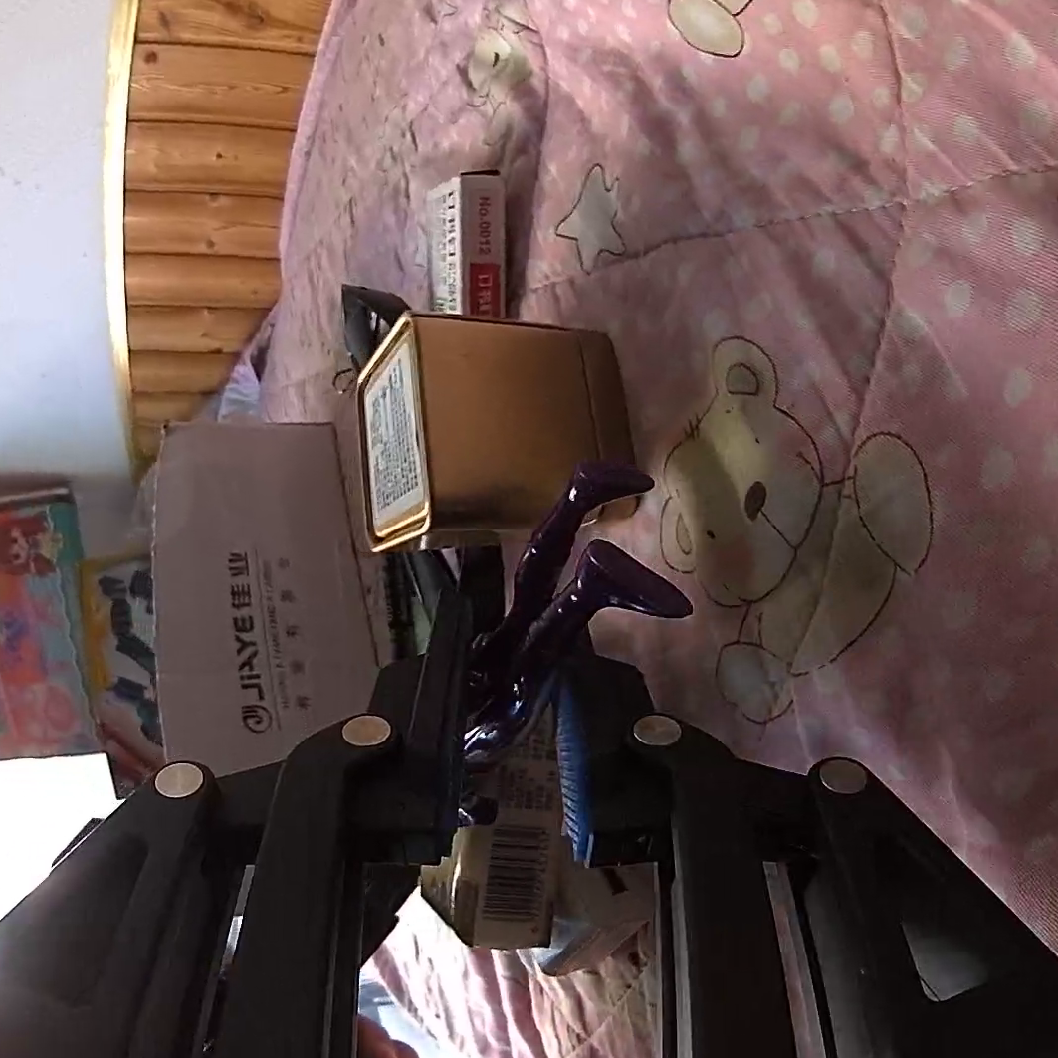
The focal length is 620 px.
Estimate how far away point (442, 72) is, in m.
0.240
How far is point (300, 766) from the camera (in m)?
0.071
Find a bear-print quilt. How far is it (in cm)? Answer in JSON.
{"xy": [898, 118], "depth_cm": 6.9}
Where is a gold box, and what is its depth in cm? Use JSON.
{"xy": [478, 415], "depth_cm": 12.4}
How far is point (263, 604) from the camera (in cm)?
32.1
